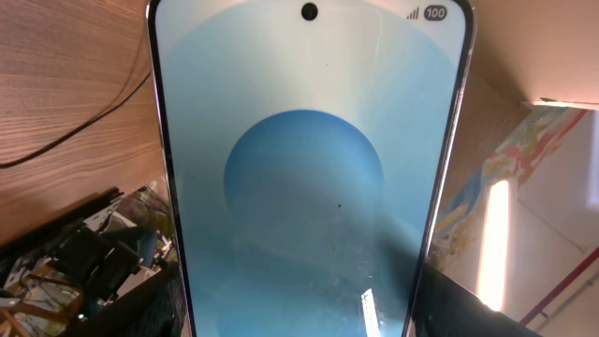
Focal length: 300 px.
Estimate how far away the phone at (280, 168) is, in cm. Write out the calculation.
True size ≈ 7.0 cm
Opposite edges: (166, 168), (445, 168)
Size in the image = 445 − 166 = 279 px
Distance = focal length × true size ÷ size in the image = 300 × 7.0 ÷ 279 = 7.5 cm
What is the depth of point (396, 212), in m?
0.080
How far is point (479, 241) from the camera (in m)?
2.215
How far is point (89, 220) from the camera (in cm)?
53.9
